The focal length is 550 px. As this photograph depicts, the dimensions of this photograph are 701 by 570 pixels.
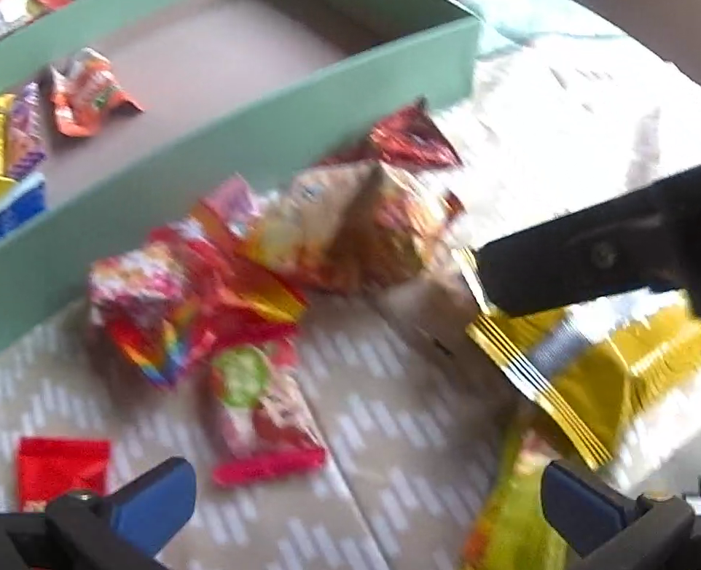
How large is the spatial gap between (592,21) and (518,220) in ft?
0.852

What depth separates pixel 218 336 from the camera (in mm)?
213

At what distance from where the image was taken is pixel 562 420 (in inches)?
6.68

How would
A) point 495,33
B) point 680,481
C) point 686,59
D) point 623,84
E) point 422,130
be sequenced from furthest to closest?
1. point 686,59
2. point 495,33
3. point 623,84
4. point 422,130
5. point 680,481

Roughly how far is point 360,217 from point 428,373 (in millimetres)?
69

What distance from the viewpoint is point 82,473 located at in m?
0.185

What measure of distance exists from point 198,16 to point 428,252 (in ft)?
1.078

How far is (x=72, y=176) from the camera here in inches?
11.62

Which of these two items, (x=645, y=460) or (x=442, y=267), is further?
(x=442, y=267)

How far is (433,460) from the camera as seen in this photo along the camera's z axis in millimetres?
198

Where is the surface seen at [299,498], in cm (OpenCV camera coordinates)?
(-2.0, 8.0, 19.2)

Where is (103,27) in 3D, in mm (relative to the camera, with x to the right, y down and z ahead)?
(-197, -210, 368)

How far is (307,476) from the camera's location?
0.196 metres

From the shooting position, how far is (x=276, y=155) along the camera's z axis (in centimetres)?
26.6

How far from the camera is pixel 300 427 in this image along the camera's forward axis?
0.196 metres

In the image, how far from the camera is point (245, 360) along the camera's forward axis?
213 mm

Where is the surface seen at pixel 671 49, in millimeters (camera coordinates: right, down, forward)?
(764, -590, 1054)

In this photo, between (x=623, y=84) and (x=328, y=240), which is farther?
(x=623, y=84)

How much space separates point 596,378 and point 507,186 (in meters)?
0.134

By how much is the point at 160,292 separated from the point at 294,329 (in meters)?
0.059

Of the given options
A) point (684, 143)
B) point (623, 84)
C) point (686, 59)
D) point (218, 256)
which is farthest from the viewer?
point (686, 59)

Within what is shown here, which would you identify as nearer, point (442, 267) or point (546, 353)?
point (546, 353)

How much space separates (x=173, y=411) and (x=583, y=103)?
304 mm
